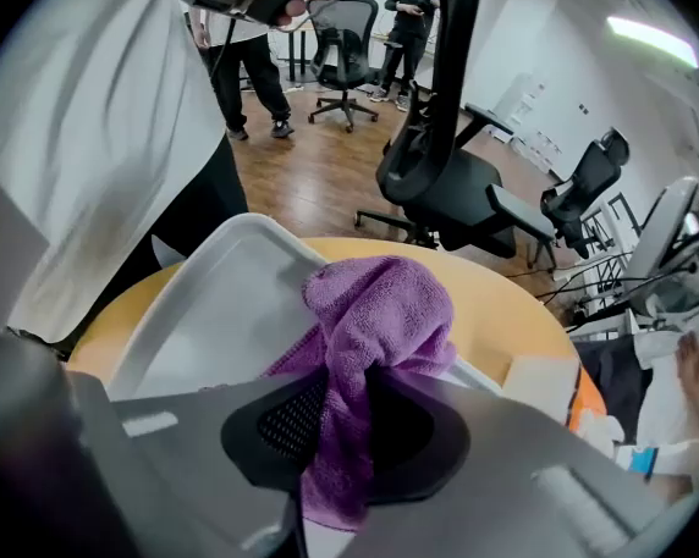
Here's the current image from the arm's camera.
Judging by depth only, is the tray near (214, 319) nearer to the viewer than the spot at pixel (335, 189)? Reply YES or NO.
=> YES
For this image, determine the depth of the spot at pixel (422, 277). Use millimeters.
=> About 104 millimeters
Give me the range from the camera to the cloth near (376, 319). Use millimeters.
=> About 99 millimeters
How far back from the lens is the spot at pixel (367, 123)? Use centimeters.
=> About 136.1 centimeters
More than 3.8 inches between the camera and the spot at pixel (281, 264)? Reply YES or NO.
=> YES
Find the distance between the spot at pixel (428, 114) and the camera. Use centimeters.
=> About 37.1 centimeters
